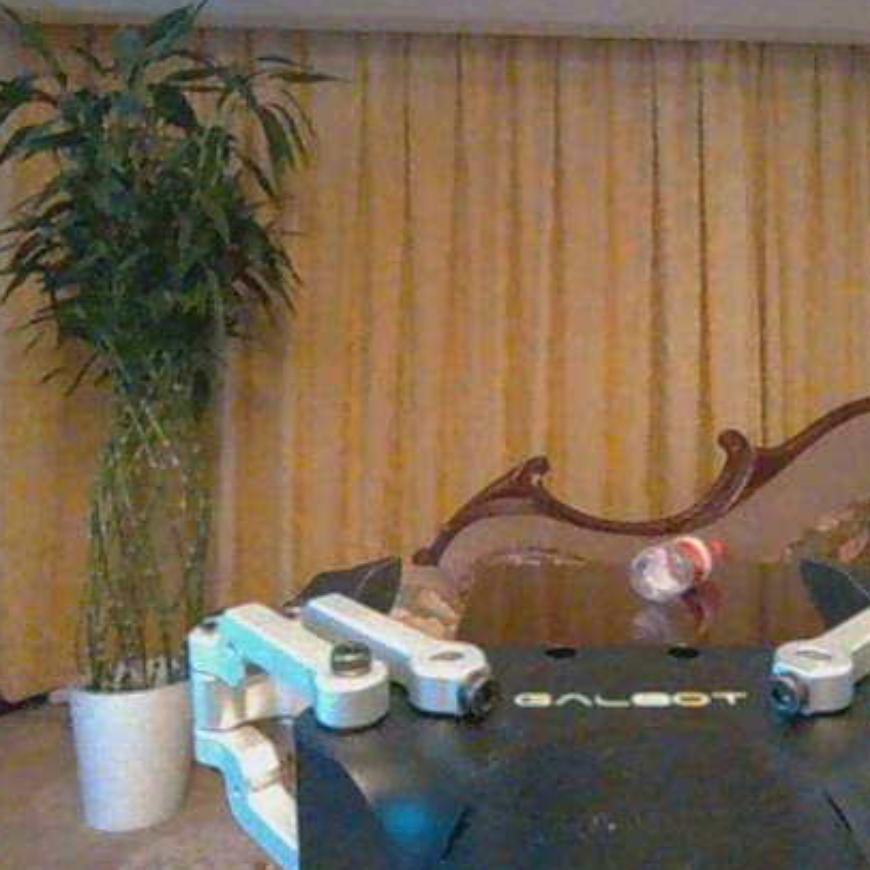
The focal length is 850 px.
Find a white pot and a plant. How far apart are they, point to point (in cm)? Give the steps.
White pot: at (131, 736), depth: about 206.3 cm
Plant: at (144, 238), depth: about 208.5 cm
Gap across the image: about 123.0 cm
Depth gap = 208.5 - 206.3 = 2.2 cm
Total distance = sqrt(gap across the image^2 + depth gap^2) = sqrt(123.0^2 + 2.2^2) = 123.0 cm
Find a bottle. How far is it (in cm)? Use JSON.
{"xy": [669, 568], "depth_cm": 101.2}
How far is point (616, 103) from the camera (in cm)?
298.2
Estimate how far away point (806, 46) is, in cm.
305.3
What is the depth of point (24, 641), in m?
2.803
